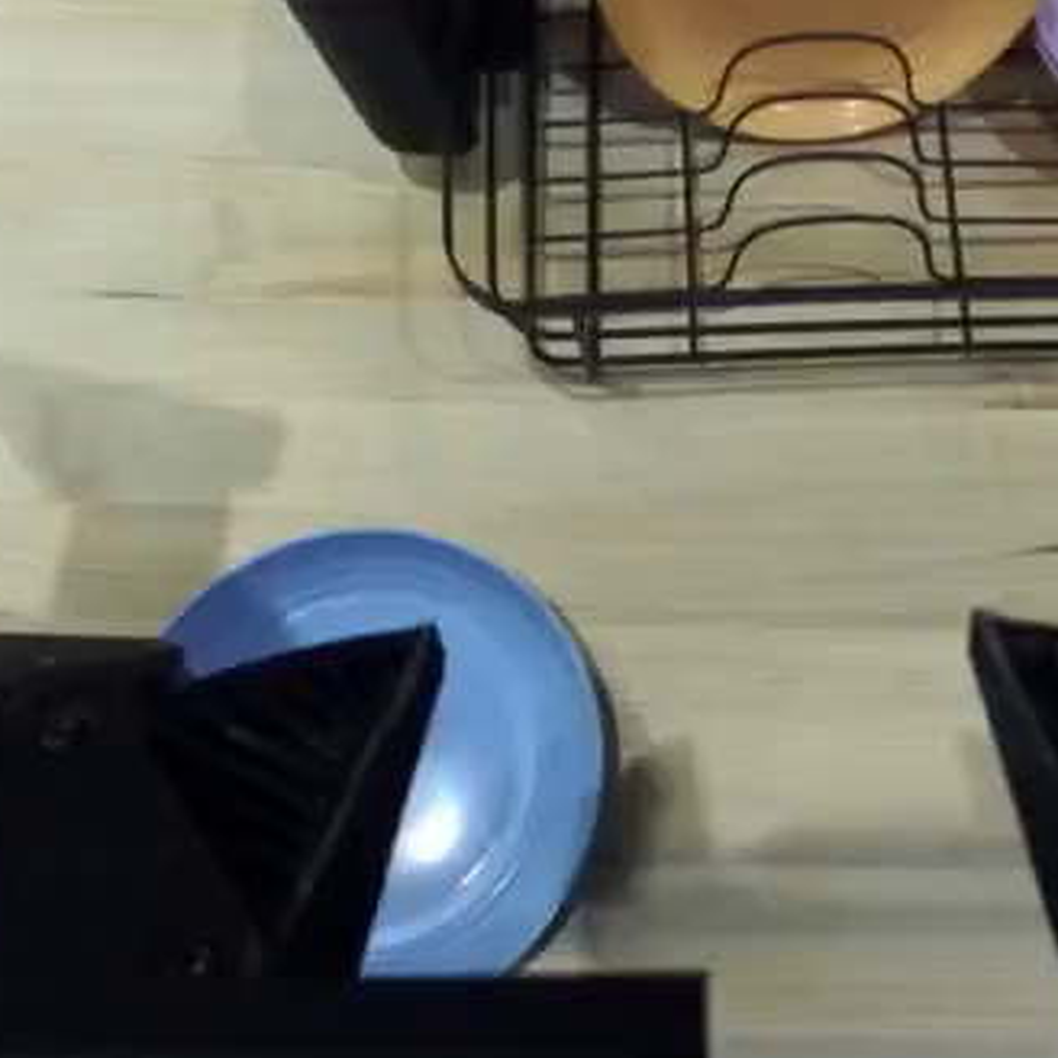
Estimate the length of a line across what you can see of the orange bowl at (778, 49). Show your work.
Physical size: about 15.0 cm
Opposite edges: (627, 56), (998, 56)
Size in the image = 998 - 627 = 371 px
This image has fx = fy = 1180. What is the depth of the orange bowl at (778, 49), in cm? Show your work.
Distance = focal length * physical size / size in the image = 1180 * 15.0 / 371 = 47.7 cm
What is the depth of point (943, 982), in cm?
42.4
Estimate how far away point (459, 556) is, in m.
0.441
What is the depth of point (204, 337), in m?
0.489
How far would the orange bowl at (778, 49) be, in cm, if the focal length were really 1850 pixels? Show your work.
Distance = focal length * physical size / size in the image = 1850 * 15.0 / 371 = 74.8 cm
